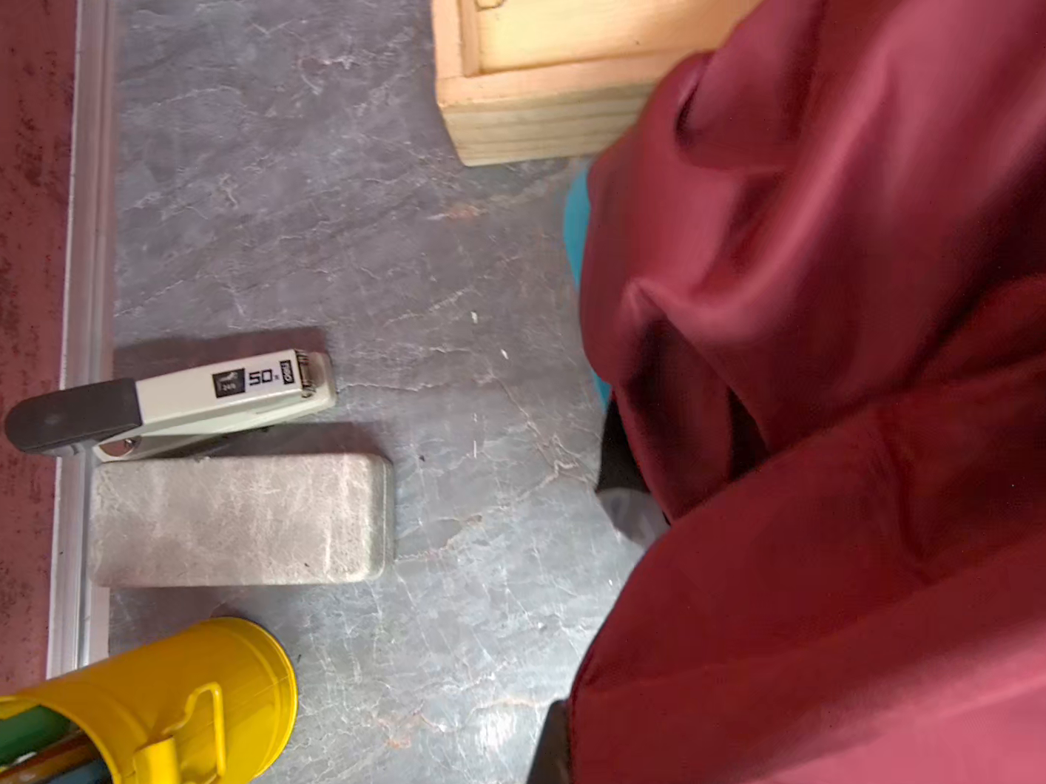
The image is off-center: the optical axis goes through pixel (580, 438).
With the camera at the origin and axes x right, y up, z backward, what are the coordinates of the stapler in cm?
(-21.5, 1.6, -26.5)
